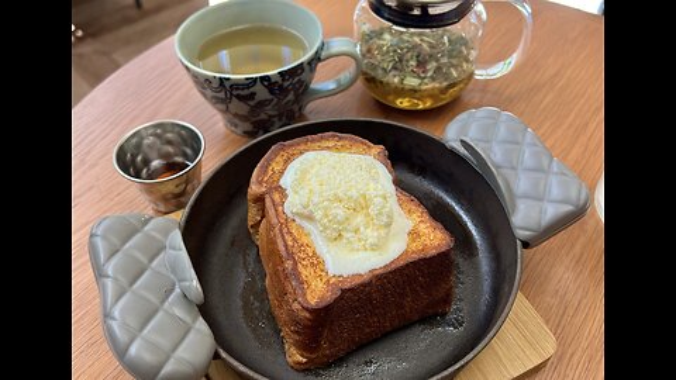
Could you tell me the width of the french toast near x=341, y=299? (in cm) 10.1cm
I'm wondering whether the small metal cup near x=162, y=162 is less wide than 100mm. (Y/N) Y
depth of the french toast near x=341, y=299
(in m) 0.485m
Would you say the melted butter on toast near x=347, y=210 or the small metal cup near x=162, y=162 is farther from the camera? the small metal cup
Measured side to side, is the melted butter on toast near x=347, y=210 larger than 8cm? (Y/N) N
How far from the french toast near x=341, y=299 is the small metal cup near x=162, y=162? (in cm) 17.2cm
